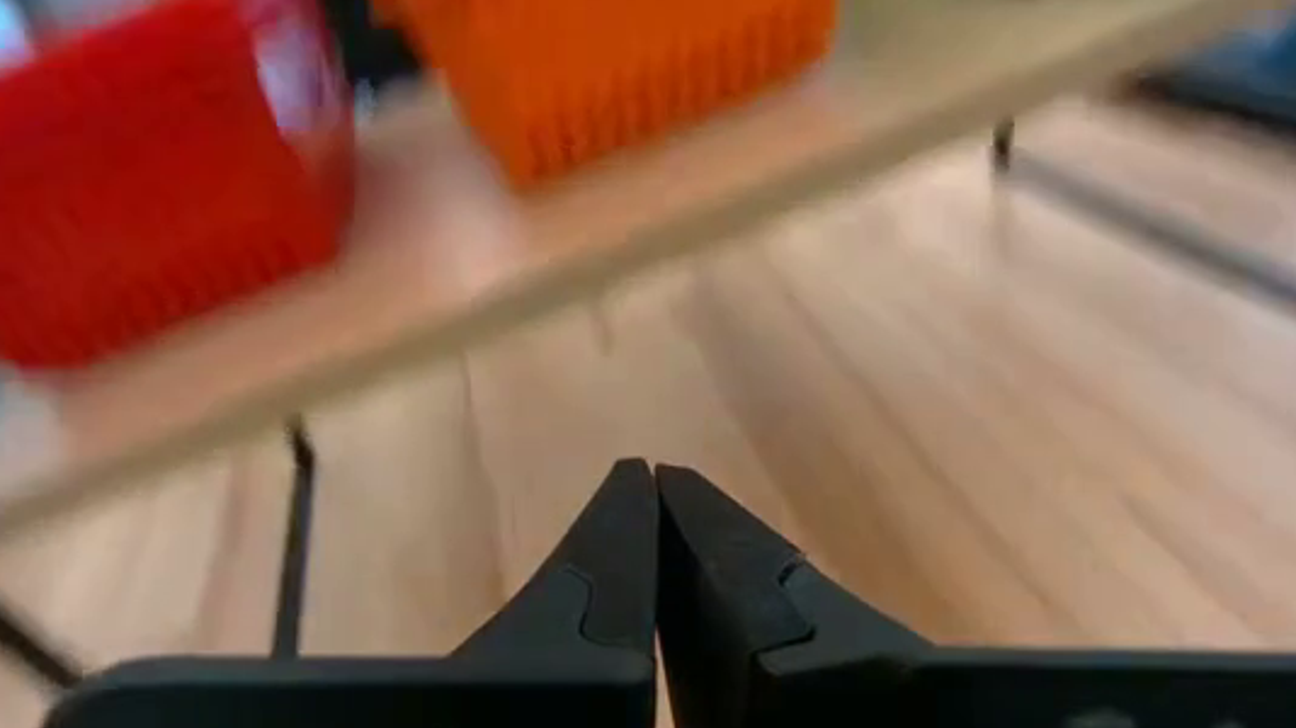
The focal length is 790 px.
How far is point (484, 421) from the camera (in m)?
0.38
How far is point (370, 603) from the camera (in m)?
0.31
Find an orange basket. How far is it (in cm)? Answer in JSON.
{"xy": [600, 23], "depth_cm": 18.1}
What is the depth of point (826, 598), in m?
0.07
